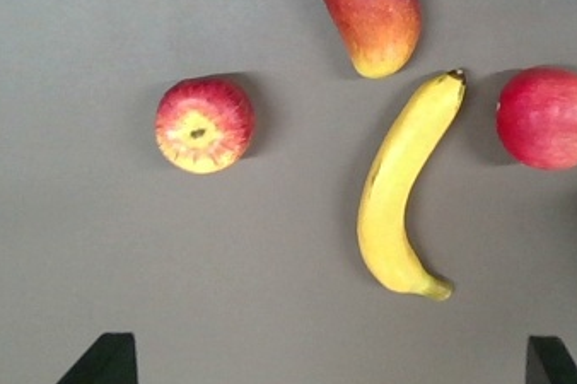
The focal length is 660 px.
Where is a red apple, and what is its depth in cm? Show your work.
Location: (205, 113)
Edges: (156, 125), (253, 125)
Size in the image = 253 − 156 = 97 px
Actual size ≈ 6.9 cm
Distance from the camera = focal length × actual size ÷ size in the image = 660 × 6.9 ÷ 97 = 46.9 cm
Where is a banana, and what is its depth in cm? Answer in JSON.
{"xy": [419, 128], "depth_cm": 49.8}
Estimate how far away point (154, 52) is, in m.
0.524
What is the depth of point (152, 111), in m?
0.533
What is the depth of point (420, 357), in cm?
57.9
